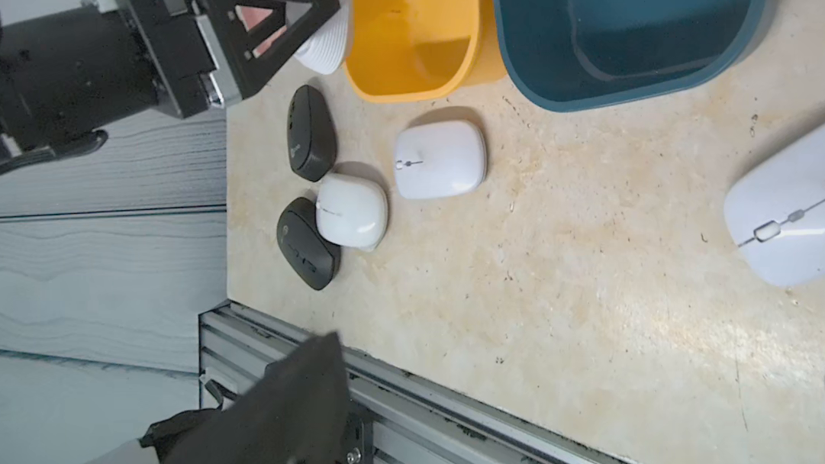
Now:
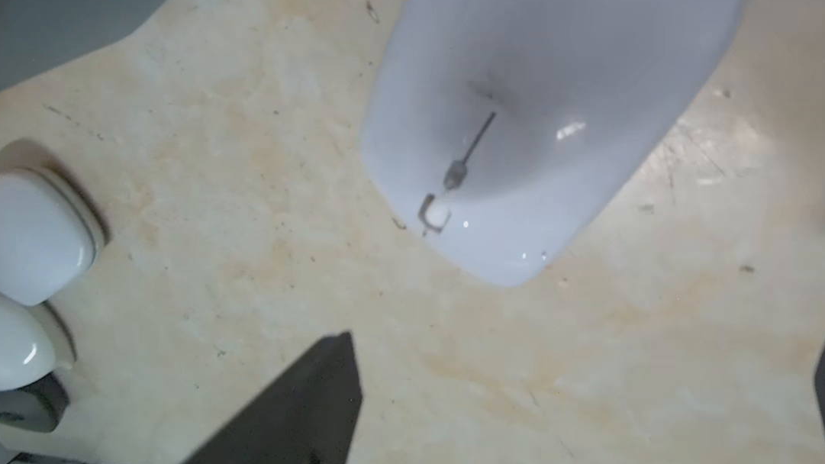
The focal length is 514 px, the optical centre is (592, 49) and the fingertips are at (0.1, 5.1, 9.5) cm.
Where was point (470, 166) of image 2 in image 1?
[806, 214]
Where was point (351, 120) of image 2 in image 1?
[707, 174]
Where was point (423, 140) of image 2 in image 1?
[784, 195]
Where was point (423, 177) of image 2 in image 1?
[773, 211]
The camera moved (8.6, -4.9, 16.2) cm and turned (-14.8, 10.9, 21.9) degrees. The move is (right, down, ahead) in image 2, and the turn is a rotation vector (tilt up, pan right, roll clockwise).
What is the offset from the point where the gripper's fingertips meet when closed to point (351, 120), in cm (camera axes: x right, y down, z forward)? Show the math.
Match in image 1: (707, 174)
Lens distortion: small
Corrected for the turn = (707, 174) rotated by (14.8, -10.9, -21.9) degrees = (620, 9)
Shift in x = 620 - 351 = 269 px
Pixels from centre = 620 - 592 = 28 px
Depth = (focal length × move right - pixels from centre × move ahead) / shift = (514 × 8.6 - 28 × 16.2) / 269 = (4420.4 - 453.6) / 269 = 3966.8 / 269 = 14.7 cm
Right of the camera = (x - centre x) × depth / focal length = (351 - 592) × 14.7 / 514 = -6.9 cm
Down from the camera = (y - centre y) × depth / focal length = (120 - 49) × 14.7 / 514 = 2.0 cm
Offset = (right, down, depth) - fingertips = (-6.9, 2.0, 14.7) - (0.1, 5.1, 9.5) = (-7.0, -3.1, 5.2) cm
Between the fingers? no
